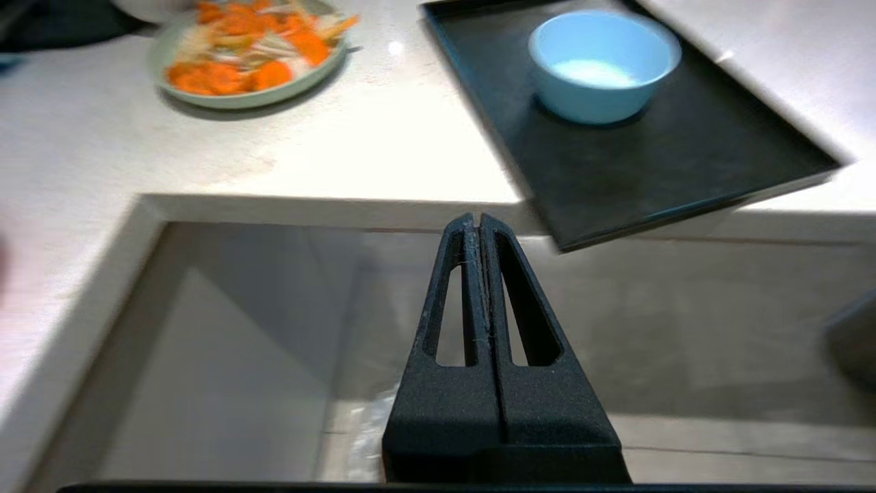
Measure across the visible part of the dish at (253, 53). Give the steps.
Actual span ≈ 18.9 cm
Opposite edges: (150, 56), (343, 51)
Apparent span = √((343 − 150)² + (56 − 51)²) = 193 px
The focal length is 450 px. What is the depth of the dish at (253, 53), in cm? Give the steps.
Distance = focal length × actual span / apparent span = 450 × 18.9 / 193 = 44.1 cm
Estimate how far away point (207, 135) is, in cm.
40.5
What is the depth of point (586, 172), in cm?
35.8
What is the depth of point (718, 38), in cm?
49.3
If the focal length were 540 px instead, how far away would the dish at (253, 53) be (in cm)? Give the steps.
Distance = focal length × actual span / apparent span = 540 × 18.9 / 193 = 52.9 cm
